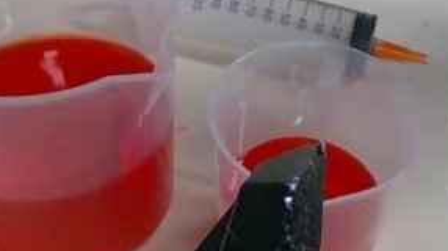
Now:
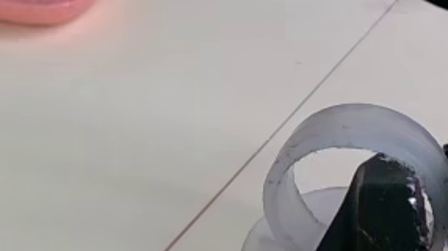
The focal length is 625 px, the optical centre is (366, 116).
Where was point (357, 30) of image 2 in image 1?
out of view
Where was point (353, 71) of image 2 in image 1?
out of view
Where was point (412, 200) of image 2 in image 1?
on the gripper
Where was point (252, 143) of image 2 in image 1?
out of view
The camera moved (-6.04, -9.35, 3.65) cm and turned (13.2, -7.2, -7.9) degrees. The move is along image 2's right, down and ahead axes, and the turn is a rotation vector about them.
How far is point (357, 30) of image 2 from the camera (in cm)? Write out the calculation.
Same point in image 1: out of view, so can't triangulate
Depth by eye ≈ 62.3 cm
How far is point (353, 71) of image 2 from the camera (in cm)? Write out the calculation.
Same point in image 1: out of view, so can't triangulate
Depth by eye ≈ 55.6 cm
